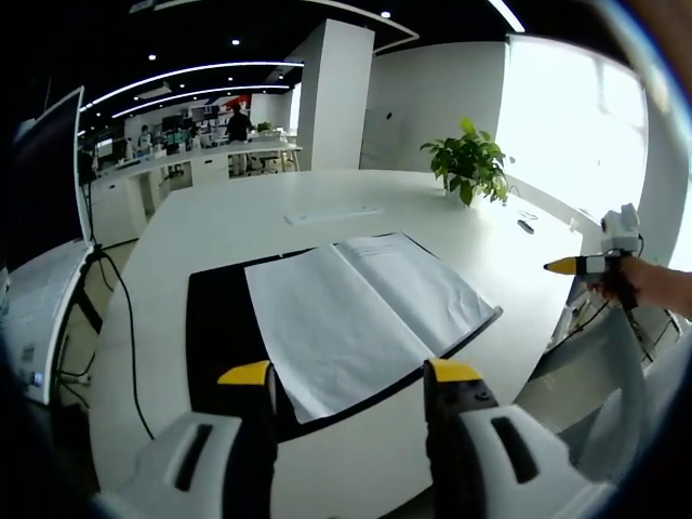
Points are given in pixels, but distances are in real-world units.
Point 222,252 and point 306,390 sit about 0.34 metres from each other.
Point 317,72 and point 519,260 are 2.93 metres apart.
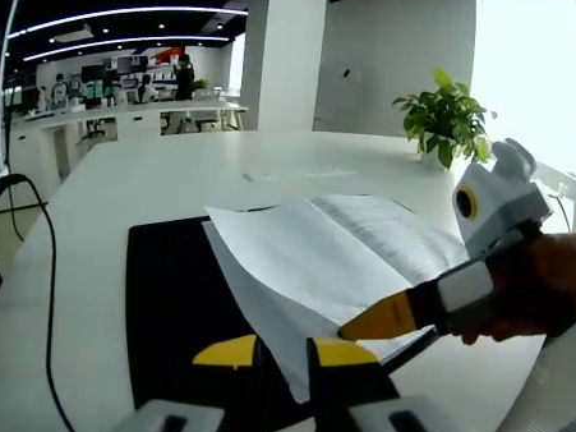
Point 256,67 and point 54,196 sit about 2.76 metres from each other.
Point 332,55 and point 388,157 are 3.32 metres apart.
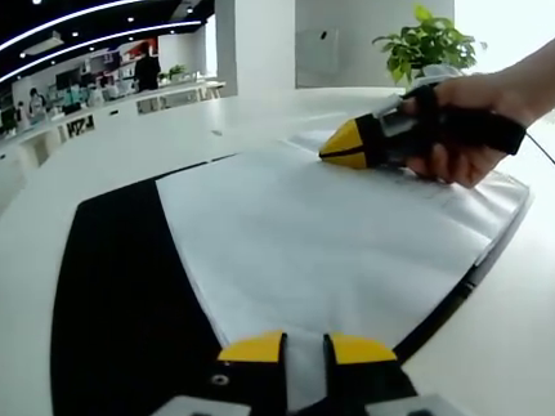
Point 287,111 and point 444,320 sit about 0.60 metres from each other.
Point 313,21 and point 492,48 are 2.43 metres apart.
